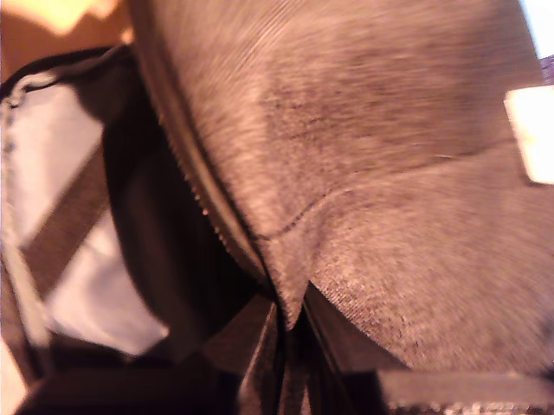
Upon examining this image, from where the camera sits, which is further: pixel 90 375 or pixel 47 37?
pixel 47 37

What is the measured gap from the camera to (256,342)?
88 mm

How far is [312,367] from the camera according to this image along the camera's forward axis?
10.2 cm

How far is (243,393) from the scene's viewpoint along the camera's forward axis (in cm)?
7.4

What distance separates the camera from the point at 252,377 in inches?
3.16

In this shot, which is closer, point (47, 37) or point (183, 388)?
point (183, 388)

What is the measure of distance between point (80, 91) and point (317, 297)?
163 mm

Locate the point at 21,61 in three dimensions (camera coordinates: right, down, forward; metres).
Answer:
(-0.197, -0.111, 0.295)

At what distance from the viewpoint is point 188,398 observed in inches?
2.08

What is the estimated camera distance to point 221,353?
0.084m

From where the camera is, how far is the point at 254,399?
85mm

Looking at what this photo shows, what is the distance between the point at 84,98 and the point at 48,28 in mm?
172

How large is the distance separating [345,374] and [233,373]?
0.070 feet

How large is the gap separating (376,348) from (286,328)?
3.1cm

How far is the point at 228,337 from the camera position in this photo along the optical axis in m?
0.091

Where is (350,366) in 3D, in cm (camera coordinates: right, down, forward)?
(1.3, 3.1, 7.9)

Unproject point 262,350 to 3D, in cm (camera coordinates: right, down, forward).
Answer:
(-0.5, 3.2, 9.0)

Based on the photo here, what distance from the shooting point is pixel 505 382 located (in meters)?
0.056

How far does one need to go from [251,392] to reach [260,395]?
11 millimetres
